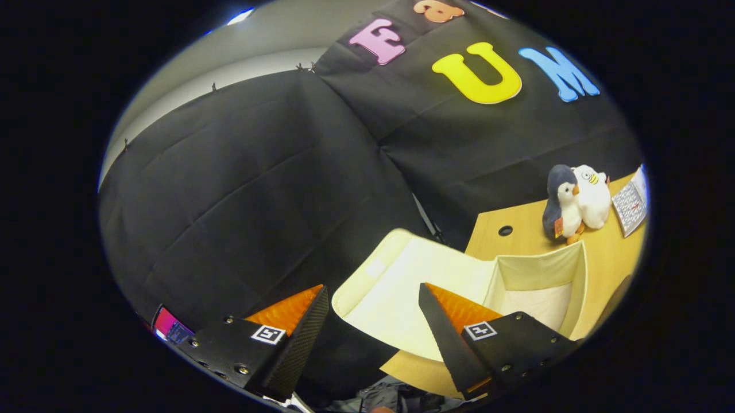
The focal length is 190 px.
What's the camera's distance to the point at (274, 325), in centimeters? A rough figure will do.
7 cm
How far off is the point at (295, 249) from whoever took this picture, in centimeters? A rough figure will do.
59 cm
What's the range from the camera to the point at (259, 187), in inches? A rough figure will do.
22 in
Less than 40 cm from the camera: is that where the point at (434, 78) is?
no
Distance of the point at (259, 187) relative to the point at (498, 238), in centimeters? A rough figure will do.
85 cm
